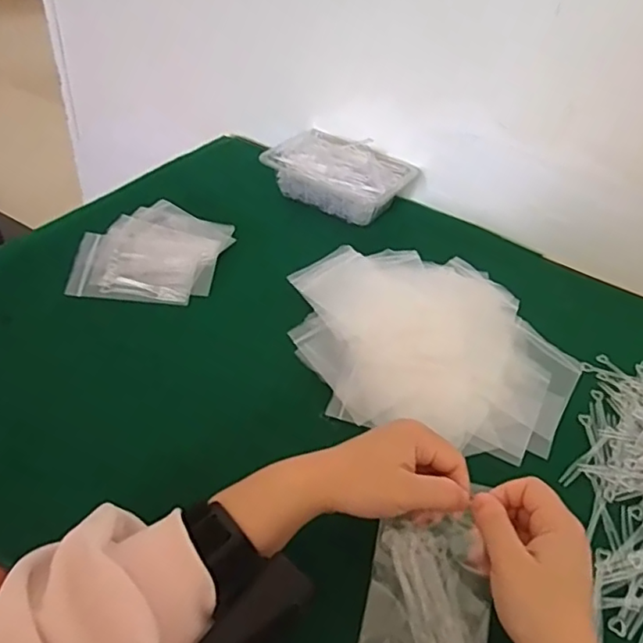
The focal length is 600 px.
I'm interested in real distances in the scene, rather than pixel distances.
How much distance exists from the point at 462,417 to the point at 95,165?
2.745ft

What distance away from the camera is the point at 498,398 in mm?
540

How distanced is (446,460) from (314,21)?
0.695 metres

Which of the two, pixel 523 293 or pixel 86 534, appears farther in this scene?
pixel 523 293

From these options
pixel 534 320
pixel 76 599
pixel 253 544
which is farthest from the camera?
pixel 534 320

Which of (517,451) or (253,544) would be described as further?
(517,451)

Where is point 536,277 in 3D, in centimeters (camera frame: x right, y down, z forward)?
(25.4, -5.2, 69.1)

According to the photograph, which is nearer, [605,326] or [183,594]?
[183,594]

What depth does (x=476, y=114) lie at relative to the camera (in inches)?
29.35

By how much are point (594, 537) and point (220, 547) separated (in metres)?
0.292

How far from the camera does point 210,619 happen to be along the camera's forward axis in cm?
35.7

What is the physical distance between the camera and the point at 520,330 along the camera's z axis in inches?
23.76

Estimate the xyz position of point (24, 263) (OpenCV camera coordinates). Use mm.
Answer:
(-300, -59, 624)

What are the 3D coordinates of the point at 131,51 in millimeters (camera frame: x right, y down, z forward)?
(-299, -428, 953)

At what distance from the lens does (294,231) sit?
722 millimetres

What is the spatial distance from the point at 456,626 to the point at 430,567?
0.038 metres

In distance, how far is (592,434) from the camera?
0.530 meters

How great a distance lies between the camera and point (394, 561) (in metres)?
0.406

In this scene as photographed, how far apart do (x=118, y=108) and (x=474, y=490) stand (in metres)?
0.891

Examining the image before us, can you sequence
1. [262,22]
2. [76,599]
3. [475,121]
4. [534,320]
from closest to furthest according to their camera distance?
1. [76,599]
2. [534,320]
3. [475,121]
4. [262,22]

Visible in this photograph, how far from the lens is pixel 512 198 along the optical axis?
0.730 meters

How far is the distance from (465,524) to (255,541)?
14.0 cm

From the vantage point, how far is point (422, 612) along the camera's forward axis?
1.288 feet
